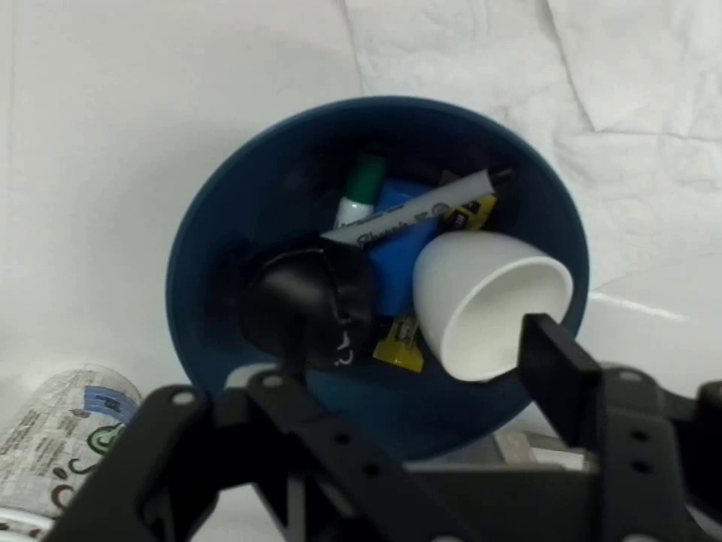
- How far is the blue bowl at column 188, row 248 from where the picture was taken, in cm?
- 21.4 cm
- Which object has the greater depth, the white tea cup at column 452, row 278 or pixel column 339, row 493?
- the white tea cup at column 452, row 278
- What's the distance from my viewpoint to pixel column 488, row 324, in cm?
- 24.7 cm
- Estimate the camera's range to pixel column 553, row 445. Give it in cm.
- 35.3 cm
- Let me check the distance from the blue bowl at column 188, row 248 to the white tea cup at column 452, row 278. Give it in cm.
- 10.7 cm
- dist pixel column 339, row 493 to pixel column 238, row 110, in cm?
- 20.4 cm
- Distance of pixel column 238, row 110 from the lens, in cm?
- 24.9 cm
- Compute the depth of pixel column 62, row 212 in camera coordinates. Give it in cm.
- 26.1 cm
